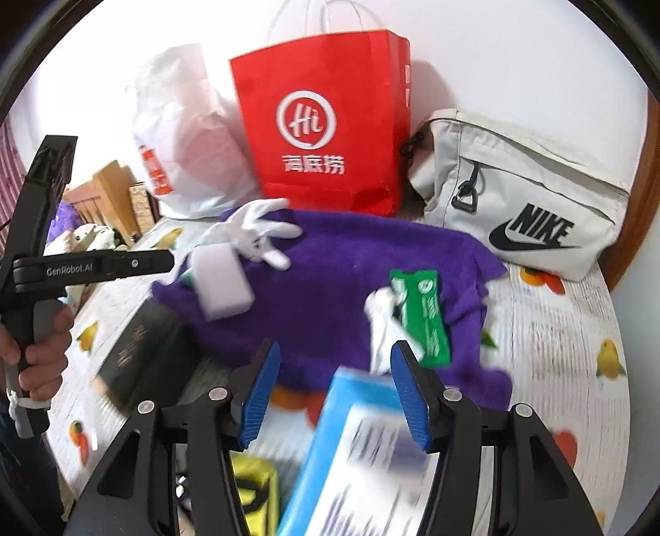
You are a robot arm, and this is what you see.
Depth to pixel (358, 415), please. (in inches) A rough figure will do. Digits only.

6

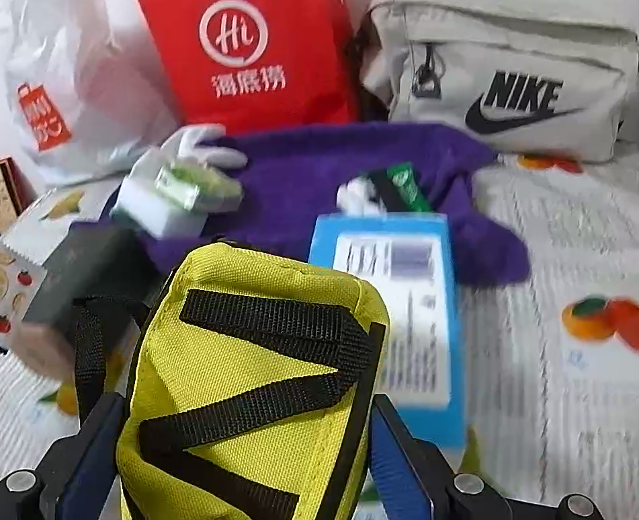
Depth to pixel (54, 23), please. (in inches) A rough figure will do. Digits only.

15

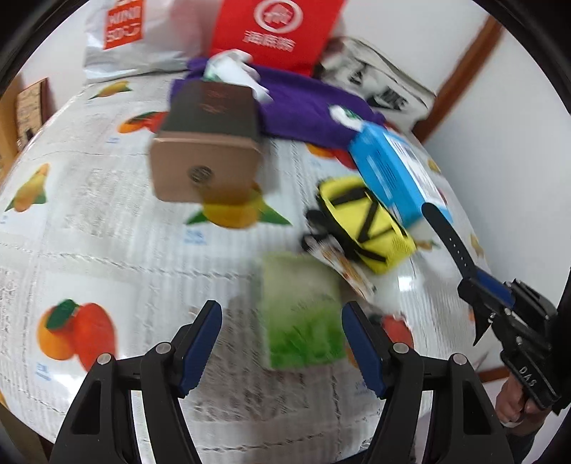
Depth to pixel (384, 80), please. (in inches) A rough figure will do. Digits only.

14

